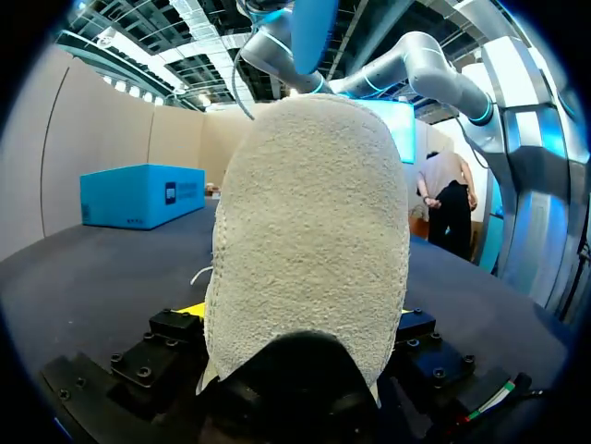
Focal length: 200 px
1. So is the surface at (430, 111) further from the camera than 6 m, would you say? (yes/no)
No
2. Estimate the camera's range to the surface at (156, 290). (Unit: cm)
15.2 cm
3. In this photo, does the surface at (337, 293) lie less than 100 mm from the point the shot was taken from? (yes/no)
Yes
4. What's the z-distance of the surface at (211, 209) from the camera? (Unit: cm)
63.0 cm
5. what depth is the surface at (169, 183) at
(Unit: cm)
40.8 cm
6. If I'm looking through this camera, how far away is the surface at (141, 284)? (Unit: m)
0.154 m
